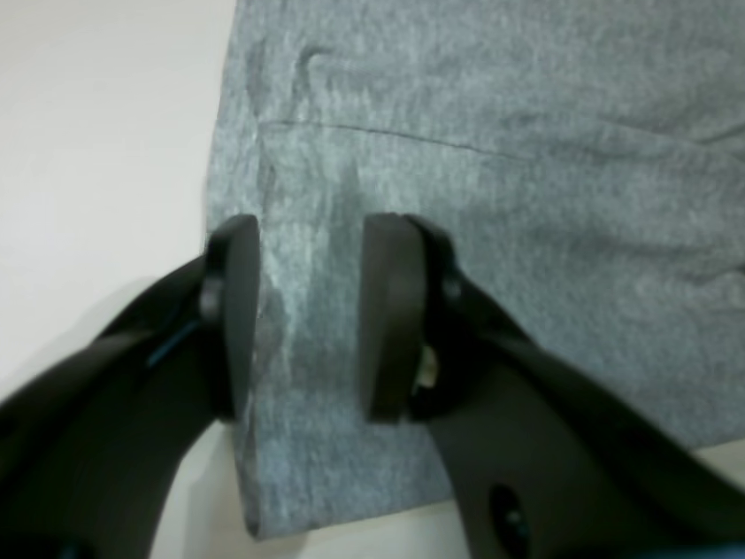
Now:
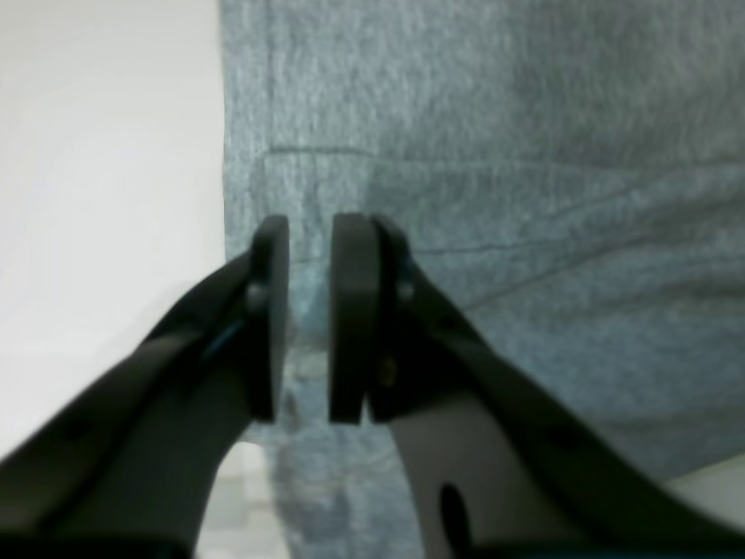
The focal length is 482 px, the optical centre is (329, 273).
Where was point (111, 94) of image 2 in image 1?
out of view
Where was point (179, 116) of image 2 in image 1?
[5, 54]
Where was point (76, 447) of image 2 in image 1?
on the gripper
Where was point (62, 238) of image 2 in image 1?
out of view
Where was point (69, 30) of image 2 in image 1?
out of view
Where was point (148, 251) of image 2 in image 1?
out of view
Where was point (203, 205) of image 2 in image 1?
out of view
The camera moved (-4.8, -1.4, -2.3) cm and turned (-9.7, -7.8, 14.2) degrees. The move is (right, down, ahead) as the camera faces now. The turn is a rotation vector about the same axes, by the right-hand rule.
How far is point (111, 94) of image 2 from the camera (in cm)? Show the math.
In image 1: out of view, so can't triangulate
Depth ≈ 18.4 cm
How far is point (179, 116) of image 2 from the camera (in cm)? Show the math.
In image 1: (5, 54)
Lens distortion: small
Without the rotation = (5, 54) rotated by (9.7, 7.8, -14.2) degrees = (20, 53)
Parallax in x = 20 - 179 = -159 px
Pixels from centre = 20 - 329 = -309 px
Depth = (focal length × move right - pixels from centre × move ahead) / parallax = (482 × (-4.8) - (-309) × (-2.3)) / (-159) = (-2313.6 - 710.7) / (-159) = -3024.3 / (-159) = 19.0 cm
